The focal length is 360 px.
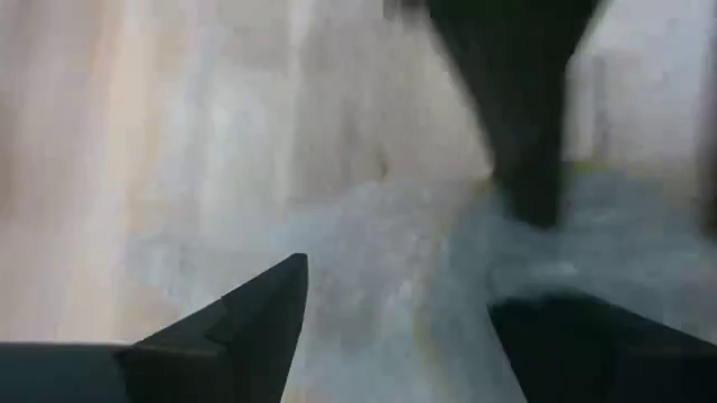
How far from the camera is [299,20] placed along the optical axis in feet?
0.72

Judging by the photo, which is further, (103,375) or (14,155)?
(14,155)

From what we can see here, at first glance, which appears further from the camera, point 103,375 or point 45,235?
point 45,235

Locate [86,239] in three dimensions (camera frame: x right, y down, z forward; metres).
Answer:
(-0.156, 0.021, 0.206)

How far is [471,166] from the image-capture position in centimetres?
21.1

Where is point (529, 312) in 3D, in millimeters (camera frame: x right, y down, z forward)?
(39, 25, 83)

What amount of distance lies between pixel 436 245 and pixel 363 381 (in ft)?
0.28

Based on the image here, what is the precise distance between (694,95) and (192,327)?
0.937 feet

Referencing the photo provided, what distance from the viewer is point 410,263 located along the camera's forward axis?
0.674ft

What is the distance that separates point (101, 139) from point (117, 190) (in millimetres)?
33

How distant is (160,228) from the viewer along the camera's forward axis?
20.7 cm

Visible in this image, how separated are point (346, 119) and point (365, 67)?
34 millimetres

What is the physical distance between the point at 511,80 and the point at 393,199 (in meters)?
0.13

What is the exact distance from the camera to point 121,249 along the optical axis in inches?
8.10

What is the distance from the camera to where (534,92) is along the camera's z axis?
0.281 ft

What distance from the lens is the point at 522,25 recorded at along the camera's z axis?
0.07 meters

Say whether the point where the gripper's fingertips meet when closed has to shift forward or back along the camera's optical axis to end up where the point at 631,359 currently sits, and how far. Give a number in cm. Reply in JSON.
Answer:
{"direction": "back", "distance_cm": 5.4}

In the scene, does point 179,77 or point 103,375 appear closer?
point 103,375

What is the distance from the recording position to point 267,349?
72 millimetres

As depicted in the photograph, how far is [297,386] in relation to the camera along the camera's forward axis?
19.9 centimetres

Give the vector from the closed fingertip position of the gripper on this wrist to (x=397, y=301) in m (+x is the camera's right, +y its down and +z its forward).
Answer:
(0.011, 0.037, 0.094)

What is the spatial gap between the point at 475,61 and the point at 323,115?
141 mm

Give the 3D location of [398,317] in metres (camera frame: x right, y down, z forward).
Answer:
(0.022, 0.064, 0.203)

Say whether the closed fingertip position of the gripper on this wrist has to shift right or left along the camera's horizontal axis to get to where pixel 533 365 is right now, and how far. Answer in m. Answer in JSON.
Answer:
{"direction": "right", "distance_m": 0.028}

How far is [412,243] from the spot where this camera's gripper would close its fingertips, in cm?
9.9
